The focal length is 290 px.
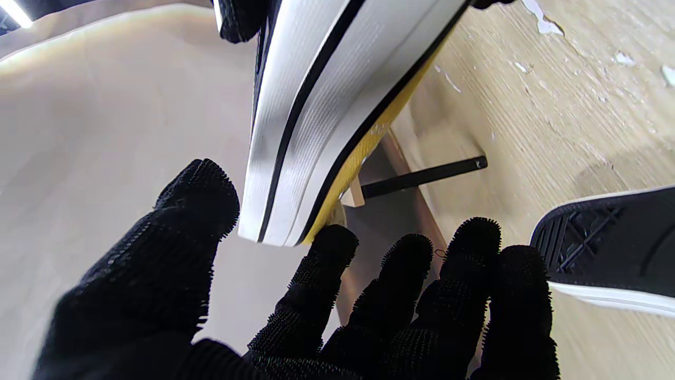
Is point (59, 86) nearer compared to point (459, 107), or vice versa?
point (459, 107)

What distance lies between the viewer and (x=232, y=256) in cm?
49.8

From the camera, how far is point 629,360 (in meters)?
0.212

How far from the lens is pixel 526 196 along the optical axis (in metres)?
0.281

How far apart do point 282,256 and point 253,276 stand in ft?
0.190

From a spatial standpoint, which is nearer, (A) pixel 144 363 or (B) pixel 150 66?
(A) pixel 144 363

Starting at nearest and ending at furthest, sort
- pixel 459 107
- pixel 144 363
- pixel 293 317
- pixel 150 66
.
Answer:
1. pixel 144 363
2. pixel 293 317
3. pixel 459 107
4. pixel 150 66

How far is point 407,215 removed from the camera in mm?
521

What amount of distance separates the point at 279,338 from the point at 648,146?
0.235m

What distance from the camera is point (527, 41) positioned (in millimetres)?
237

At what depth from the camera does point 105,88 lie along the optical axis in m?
0.594

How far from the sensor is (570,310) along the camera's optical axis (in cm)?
25.7

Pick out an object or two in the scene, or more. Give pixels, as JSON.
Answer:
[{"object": "shoe", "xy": [296, 121]}]

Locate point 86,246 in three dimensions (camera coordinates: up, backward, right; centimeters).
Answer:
(-7.7, -49.9, -42.6)

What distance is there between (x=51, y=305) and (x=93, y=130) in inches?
12.79

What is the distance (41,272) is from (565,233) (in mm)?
700

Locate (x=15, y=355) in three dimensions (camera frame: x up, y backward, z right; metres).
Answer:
(-0.233, -0.425, -0.477)

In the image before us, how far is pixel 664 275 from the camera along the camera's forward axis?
0.397 ft
